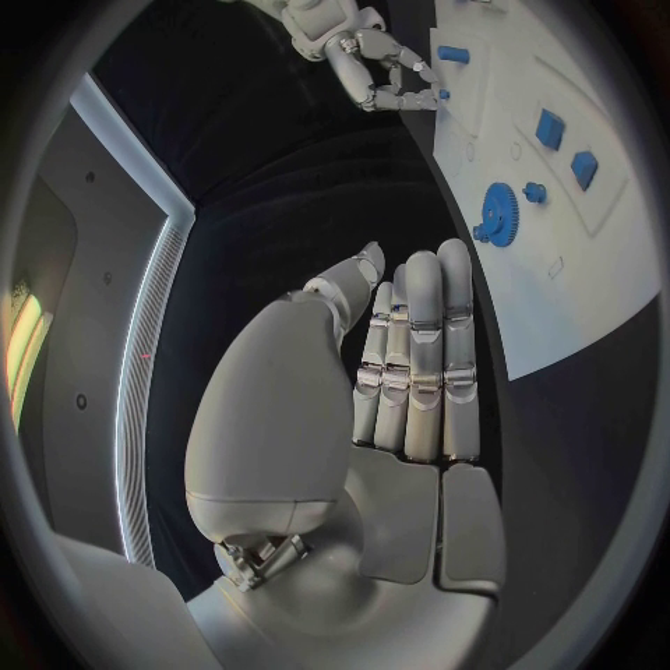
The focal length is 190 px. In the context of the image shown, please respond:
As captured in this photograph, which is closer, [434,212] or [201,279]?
[434,212]

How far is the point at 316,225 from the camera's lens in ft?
2.54

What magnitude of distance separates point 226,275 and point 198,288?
0.26 meters

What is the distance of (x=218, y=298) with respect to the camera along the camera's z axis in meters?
0.86

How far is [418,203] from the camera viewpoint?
2.165 feet

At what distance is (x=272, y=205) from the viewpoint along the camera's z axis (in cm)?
93.4

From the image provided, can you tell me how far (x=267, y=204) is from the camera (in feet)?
3.15

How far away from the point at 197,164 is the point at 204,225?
515 millimetres

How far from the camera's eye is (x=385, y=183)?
0.74 m

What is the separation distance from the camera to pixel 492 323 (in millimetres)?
223

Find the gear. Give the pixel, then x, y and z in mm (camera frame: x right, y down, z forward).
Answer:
(494, 214), at (177, -109, 151)

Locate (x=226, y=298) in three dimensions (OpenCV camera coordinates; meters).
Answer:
(-0.546, -0.148, 0.831)

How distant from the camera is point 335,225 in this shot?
2.436 ft

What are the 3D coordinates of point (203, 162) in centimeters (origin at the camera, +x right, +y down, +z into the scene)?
(-115.1, -118.6, 110.9)

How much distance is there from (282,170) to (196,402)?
1.21 metres

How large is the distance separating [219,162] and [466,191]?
1.77 meters

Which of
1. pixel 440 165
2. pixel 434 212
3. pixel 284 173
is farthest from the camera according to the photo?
pixel 284 173

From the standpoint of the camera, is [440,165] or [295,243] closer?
[440,165]
